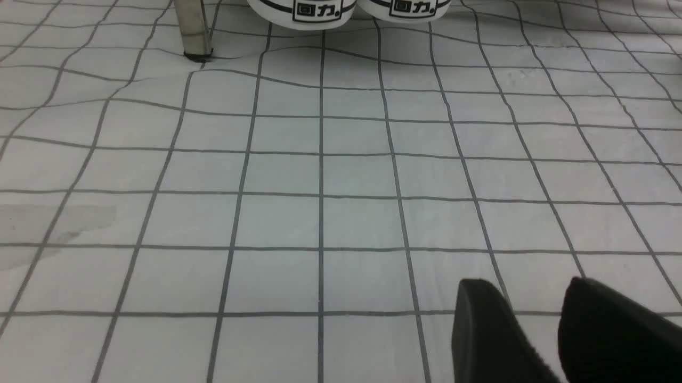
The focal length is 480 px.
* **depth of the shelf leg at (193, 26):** 14.4 inches
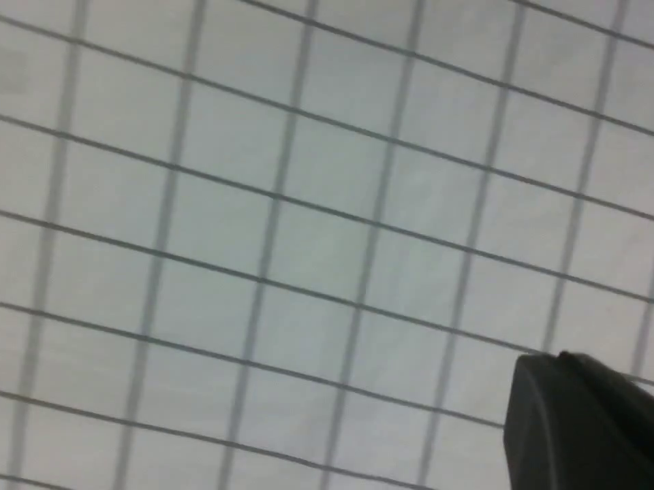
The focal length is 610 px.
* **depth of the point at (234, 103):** 11.0 inches
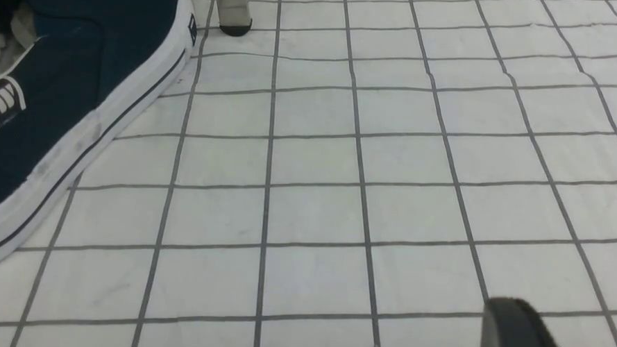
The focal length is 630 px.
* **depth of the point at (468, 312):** 11.9 inches
